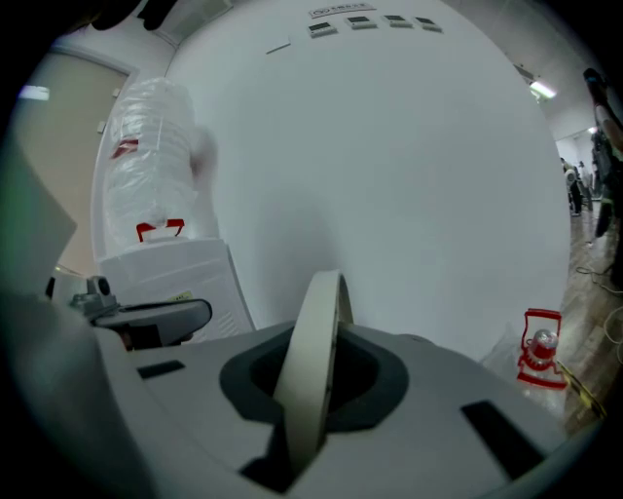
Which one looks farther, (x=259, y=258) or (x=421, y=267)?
(x=259, y=258)

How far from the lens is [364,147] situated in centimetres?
25.1

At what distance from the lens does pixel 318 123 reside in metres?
0.26

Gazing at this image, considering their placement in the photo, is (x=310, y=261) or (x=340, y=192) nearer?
(x=340, y=192)

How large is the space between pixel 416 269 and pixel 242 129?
1.765 ft

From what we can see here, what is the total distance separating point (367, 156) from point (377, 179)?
0.170 feet

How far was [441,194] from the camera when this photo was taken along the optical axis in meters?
0.23

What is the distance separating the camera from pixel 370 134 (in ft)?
0.80

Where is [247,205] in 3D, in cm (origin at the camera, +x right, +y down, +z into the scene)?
(-16.3, -10.5, 32.7)

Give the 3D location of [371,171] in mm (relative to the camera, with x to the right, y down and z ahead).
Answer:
(109, -151, 257)

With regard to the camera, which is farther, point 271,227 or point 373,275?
point 271,227

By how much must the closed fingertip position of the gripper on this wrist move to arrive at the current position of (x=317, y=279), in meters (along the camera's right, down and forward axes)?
(0.009, -0.028, 0.011)

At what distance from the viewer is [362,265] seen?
28.8 centimetres

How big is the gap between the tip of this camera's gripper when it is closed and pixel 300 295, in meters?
0.23

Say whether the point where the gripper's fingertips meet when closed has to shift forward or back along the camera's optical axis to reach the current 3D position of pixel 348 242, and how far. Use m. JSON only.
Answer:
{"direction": "forward", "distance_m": 0.182}

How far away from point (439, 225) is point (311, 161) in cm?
29.2

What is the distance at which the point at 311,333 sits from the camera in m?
0.08

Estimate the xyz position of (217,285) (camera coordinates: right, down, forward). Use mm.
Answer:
(-230, 86, 303)

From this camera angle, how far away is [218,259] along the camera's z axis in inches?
12.61

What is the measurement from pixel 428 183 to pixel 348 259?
0.23 metres

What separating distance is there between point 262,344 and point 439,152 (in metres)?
0.40

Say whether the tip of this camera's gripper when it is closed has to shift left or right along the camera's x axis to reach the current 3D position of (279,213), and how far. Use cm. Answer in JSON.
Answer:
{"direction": "left", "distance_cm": 7.1}

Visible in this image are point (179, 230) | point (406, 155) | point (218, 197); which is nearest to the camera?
point (406, 155)

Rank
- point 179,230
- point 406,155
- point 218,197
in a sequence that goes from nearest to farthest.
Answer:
point 406,155
point 179,230
point 218,197

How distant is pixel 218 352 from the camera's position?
0.05m

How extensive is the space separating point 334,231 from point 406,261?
0.521 ft

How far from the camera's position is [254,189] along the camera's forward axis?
31.8 centimetres
